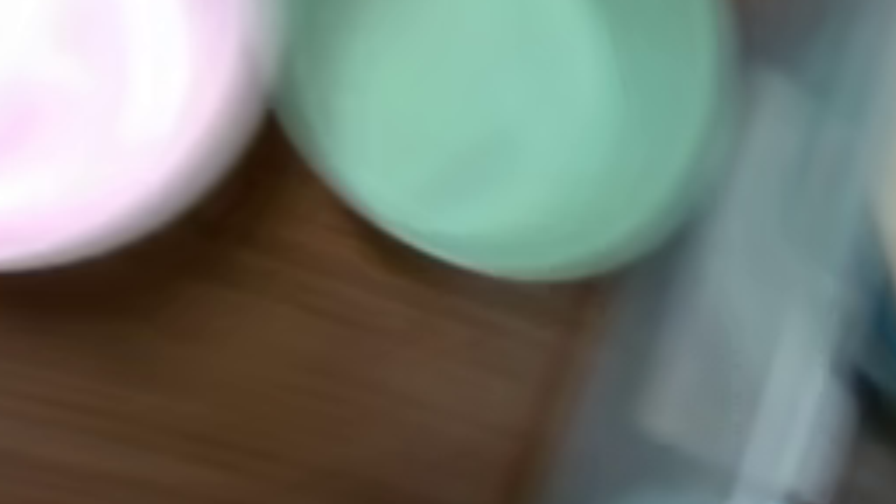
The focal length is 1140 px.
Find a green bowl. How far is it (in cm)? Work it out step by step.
Position in the image: (502, 96)
Endpoints: (293, 29), (723, 37)
Size in pixels = sqrt((723 - 293)^2 + (37 - 29)^2) = 430 px
Actual size: about 11.5 cm
Depth = focal length * actual size / size in pixels = 1140 * 11.5 / 430 = 30.5 cm
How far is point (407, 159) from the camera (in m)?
0.31
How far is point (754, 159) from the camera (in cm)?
36.0
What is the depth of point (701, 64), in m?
0.31
